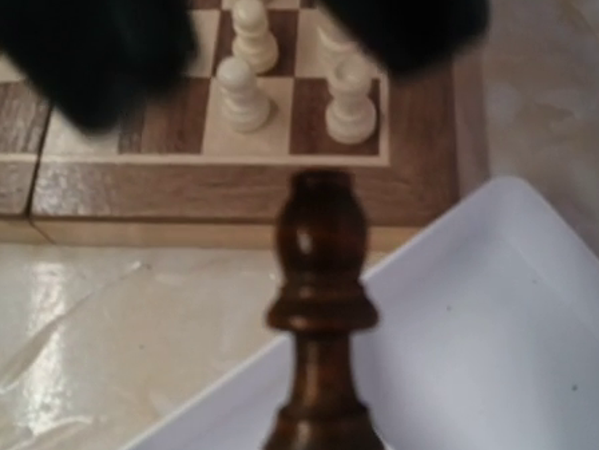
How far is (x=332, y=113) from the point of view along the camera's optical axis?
0.715 feet

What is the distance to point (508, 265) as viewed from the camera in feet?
0.744

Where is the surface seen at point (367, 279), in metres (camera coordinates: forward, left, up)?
(0.193, -0.019, -0.015)

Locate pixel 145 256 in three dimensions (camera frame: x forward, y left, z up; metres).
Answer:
(0.242, 0.055, -0.011)

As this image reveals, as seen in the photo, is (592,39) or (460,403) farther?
(592,39)

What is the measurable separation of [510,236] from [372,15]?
15.0 cm

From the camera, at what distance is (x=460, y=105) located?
254mm

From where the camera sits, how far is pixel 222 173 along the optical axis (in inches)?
8.79

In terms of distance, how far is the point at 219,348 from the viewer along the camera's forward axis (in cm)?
22.7

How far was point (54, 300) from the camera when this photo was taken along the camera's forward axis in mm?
239

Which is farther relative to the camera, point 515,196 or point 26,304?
point 26,304

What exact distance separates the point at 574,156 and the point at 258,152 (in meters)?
0.117

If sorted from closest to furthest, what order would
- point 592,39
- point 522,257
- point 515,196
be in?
point 515,196, point 522,257, point 592,39

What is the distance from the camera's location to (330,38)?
0.226m

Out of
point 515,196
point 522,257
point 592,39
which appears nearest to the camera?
point 515,196

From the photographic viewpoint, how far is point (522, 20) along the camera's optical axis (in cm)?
26.6

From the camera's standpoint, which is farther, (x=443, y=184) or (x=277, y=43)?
(x=277, y=43)

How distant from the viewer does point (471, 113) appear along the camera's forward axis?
0.827ft

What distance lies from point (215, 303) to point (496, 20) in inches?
6.28

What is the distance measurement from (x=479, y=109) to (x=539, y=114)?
0.077ft

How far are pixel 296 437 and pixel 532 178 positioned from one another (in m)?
0.183

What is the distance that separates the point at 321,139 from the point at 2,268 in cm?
12.9

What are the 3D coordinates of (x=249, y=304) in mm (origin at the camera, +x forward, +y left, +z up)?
(232, 17, -27)
